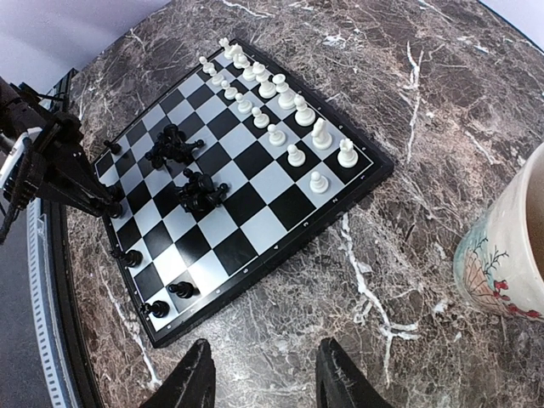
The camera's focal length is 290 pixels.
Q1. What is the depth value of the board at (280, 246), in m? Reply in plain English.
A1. The distance from the camera to the board at (280, 246) is 0.243 m.

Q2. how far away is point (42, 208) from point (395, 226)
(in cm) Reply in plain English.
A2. The direct distance between point (395, 226) and point (42, 208) works out to 52.9 cm.

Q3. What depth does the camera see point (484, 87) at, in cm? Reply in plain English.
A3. In camera coordinates, point (484, 87) has a depth of 24.0 cm.

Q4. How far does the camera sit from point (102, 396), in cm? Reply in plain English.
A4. The z-distance from the camera to point (102, 396) is 26.4 cm.

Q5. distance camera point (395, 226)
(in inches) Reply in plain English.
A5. In camera coordinates, point (395, 226) has a depth of 9.2 in.

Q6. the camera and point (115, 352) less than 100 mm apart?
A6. no

